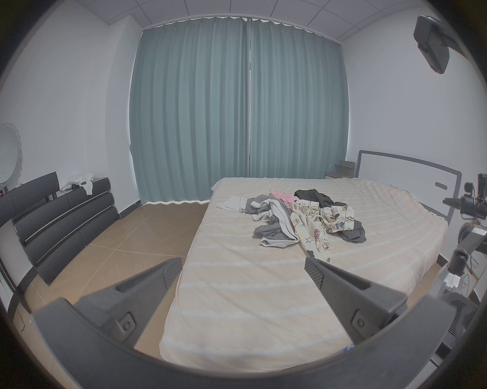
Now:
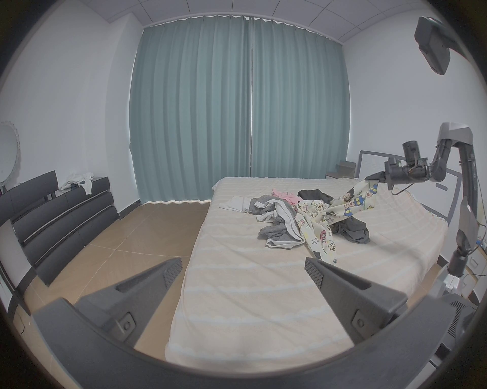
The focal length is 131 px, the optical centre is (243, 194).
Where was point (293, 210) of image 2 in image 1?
[288, 209]
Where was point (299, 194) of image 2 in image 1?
[295, 193]
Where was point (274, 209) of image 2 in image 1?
[269, 208]
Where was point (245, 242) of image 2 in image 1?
[240, 241]
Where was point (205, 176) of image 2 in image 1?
[204, 177]
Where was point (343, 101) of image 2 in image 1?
[342, 101]
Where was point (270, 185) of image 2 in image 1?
[268, 185]
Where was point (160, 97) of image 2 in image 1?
[160, 99]
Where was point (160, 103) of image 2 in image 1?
[160, 105]
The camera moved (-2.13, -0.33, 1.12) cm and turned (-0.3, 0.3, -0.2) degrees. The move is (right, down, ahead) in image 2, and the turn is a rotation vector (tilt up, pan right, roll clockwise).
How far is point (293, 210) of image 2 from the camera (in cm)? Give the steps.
Match in image 1: (288, 209)
Lens distortion: small
Without the rotation = (288, 209) rotated by (0.3, -0.3, 0.2) degrees = (287, 208)
Disparity in x = 287 - 293 = -6 px, too small to triangulate
Depth ≈ 51.0 cm
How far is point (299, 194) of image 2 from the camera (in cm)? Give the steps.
Match in image 1: (295, 193)
Lens distortion: small
Without the rotation = (295, 193) rotated by (0.3, -0.3, 0.2) degrees = (294, 192)
Disparity in x = 294 - 299 = -5 px, too small to triangulate
Depth ≈ 72.6 cm
